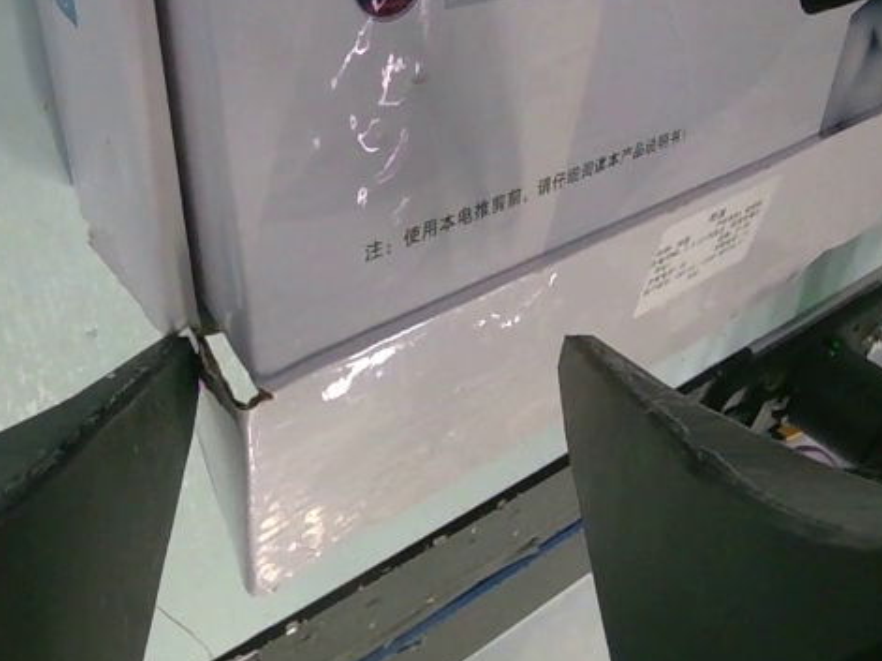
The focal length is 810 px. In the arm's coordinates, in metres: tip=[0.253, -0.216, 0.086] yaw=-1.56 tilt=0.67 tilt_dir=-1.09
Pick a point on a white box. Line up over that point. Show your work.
White box: at (500, 42)
Spot straight below the gripper: (379, 353)
Gap right in the picture ≈ 0.021 m
Gap up in the picture ≈ 0.056 m
Picture right, in the arm's axes = (cos(yaw), sin(yaw)) = (cos(-1.56), sin(-1.56)) = (0.011, -1.000)
Picture up, in the arm's axes = (-sin(yaw), cos(yaw)) = (1.000, 0.011)
Move = gap right × picture right + gap up × picture up = 0.021 × (0.011, -1.000) + 0.056 × (1.000, 0.011) = (0.056, -0.020) m
Target = tip + move = (0.253, -0.216) + (0.056, -0.020) = (0.309, -0.236) m
Distance to move = √(0.056² + (-0.020)²) = 0.059 m
Already lined up (within 0.02 m)? 0.059 ≥ 0.02, so no
